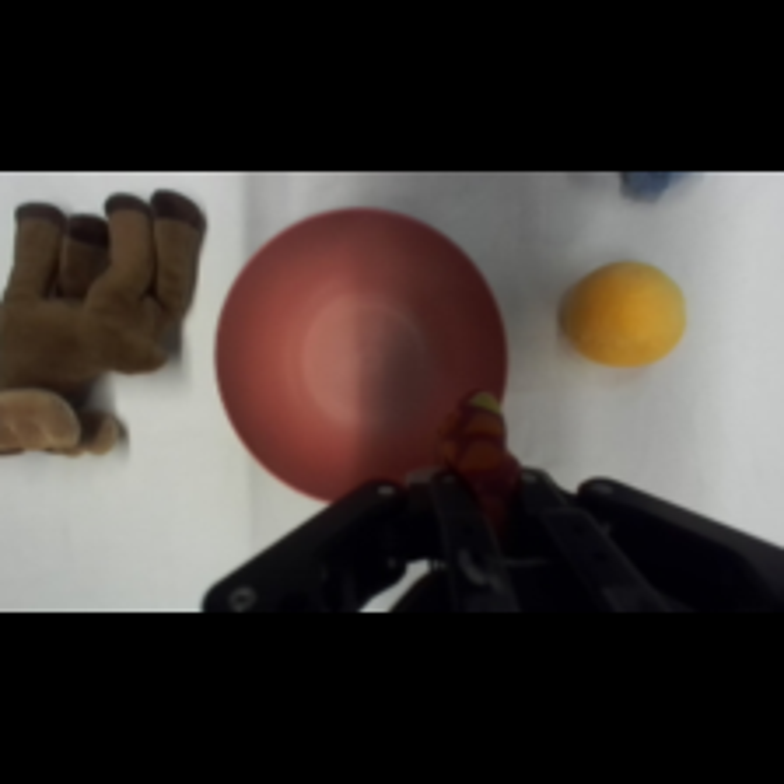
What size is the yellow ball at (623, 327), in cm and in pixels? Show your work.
Physical size ≈ 6.0 cm
Endpoints: (623, 264), (623, 365)
Size in the image = 365 - 264 = 101 px
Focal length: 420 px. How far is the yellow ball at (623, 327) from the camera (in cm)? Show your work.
Distance = focal length * physical size / size in the image = 420 * 6.0 / 101 = 25.0 cm
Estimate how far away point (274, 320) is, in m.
0.284
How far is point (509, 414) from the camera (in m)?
0.312
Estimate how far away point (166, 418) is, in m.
0.327
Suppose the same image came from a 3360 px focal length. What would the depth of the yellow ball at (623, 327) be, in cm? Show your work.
Distance = focal length * physical size / size in the image = 3360 * 6.0 / 101 = 199.6 cm
